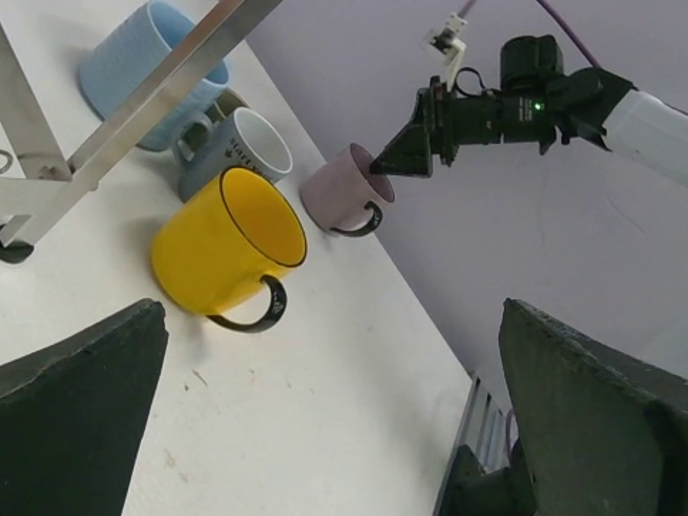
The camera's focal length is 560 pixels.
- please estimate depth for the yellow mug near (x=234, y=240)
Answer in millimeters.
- around 369 millimeters
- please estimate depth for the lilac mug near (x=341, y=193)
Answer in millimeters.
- around 654 millimeters
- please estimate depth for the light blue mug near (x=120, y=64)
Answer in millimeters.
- around 439 millimeters
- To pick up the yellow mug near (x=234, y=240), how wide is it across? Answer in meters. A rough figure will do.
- around 0.11 meters
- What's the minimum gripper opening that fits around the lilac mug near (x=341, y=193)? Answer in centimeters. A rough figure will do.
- around 10 centimeters
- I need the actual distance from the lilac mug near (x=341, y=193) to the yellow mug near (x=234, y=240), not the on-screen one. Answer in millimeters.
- around 300 millimeters
